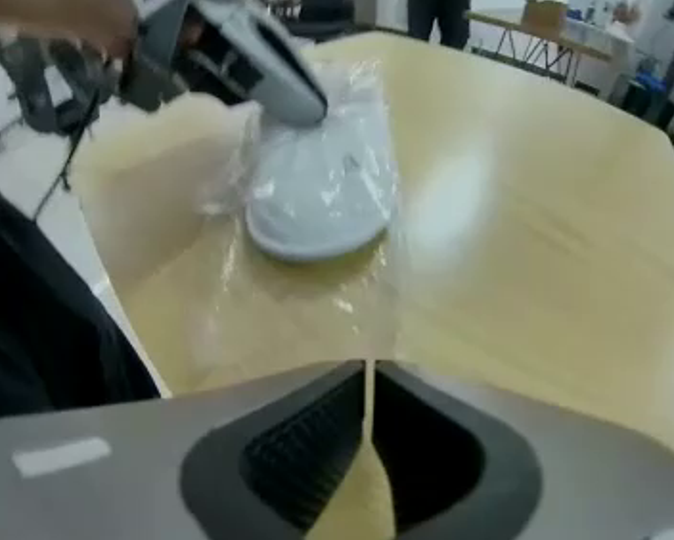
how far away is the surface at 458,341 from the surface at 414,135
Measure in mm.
195 millimetres
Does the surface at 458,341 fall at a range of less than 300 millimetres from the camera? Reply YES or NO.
YES
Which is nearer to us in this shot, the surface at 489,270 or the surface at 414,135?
the surface at 489,270
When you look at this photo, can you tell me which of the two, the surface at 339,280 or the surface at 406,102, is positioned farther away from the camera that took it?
the surface at 406,102
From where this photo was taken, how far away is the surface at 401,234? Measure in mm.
175 millimetres
